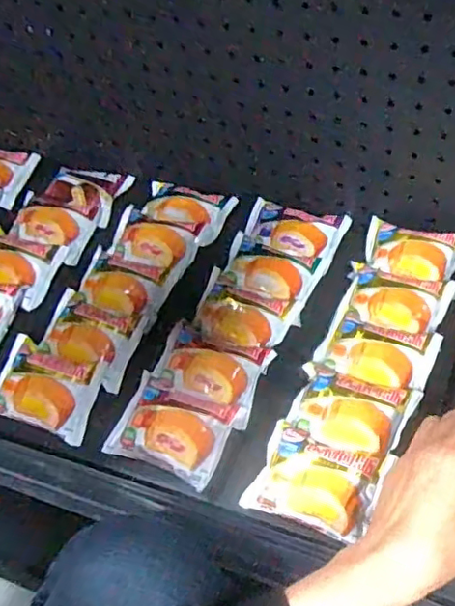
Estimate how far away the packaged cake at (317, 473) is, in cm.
45.8
